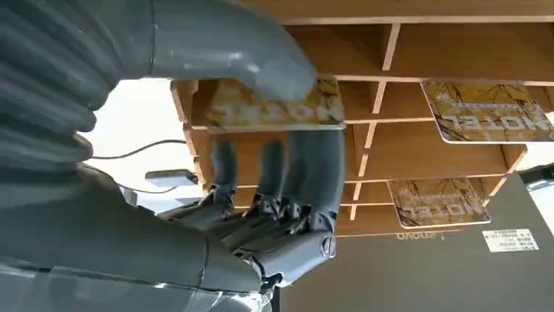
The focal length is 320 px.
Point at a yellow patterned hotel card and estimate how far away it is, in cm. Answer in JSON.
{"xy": [490, 113], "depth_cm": 14.1}
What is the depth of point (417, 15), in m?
0.127
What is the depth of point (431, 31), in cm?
16.8
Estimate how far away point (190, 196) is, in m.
0.652
